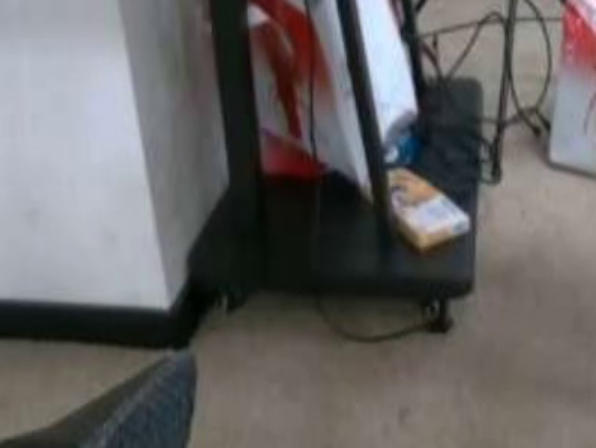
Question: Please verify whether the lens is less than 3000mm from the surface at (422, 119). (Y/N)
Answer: Y.

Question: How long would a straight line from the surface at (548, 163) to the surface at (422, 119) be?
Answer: About 282mm.

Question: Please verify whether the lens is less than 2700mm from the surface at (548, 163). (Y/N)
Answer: Y.

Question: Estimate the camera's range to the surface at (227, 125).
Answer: 1079mm, roughly.

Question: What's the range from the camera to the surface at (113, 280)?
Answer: About 1072mm.

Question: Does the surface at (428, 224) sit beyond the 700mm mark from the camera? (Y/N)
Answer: Y.

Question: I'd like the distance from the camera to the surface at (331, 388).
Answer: It's roughly 985mm from the lens.

